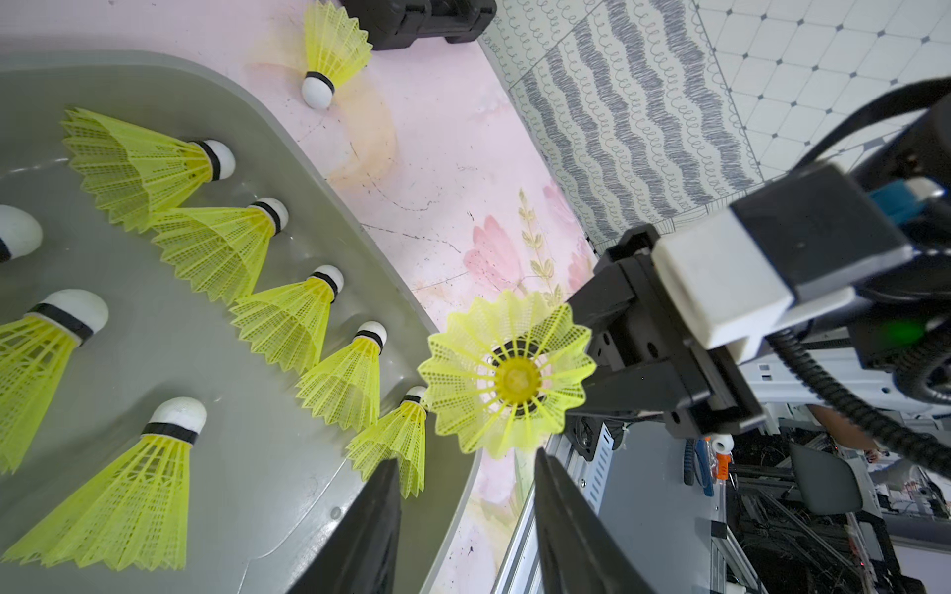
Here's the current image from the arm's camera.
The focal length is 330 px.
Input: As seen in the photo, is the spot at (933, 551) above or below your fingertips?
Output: Below.
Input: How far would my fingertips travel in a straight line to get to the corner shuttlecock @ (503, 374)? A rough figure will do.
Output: Roughly 5 centimetres.
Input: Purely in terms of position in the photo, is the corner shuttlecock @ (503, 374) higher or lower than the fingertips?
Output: Higher.
